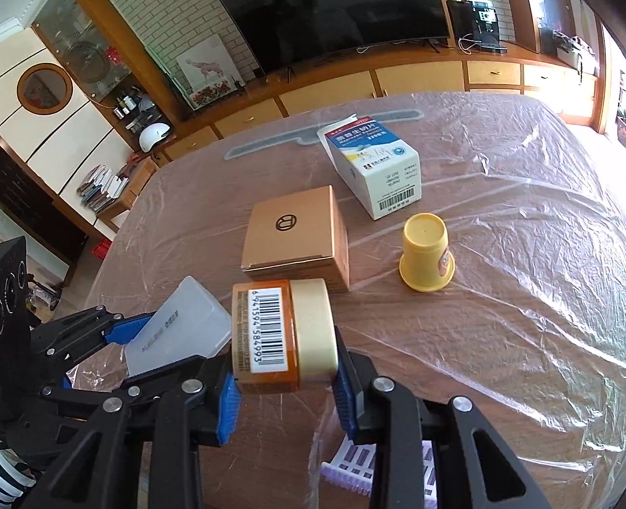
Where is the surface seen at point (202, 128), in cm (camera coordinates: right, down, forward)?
(-70.5, -85.1, 152.5)

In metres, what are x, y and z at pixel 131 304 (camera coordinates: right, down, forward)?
(-0.203, 0.054, 0.249)

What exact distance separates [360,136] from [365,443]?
0.201 m

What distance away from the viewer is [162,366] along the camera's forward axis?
0.125 m

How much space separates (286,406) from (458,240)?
16.0cm

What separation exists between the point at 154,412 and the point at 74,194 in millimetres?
2082

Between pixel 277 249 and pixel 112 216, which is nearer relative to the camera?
pixel 277 249

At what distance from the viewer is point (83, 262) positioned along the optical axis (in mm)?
2273

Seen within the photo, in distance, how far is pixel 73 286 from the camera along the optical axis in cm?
212.2

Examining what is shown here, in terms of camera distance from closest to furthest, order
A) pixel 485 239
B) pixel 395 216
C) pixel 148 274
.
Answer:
pixel 485 239
pixel 395 216
pixel 148 274

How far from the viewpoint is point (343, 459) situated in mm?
93

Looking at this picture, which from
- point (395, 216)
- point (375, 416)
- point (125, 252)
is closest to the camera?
point (375, 416)

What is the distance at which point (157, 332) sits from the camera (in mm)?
148

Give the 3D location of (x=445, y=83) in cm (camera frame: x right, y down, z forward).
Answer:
(81.4, -102.8, 122.3)

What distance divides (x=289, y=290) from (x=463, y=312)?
111 mm

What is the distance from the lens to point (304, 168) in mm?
273

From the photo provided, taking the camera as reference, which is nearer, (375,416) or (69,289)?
(375,416)

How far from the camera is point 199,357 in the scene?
0.135m

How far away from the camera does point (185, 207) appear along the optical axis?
0.316 meters

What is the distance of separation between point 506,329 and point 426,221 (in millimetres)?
83

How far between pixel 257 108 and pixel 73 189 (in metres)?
1.408

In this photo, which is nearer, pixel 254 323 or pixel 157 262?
pixel 254 323

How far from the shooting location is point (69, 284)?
86.69 inches
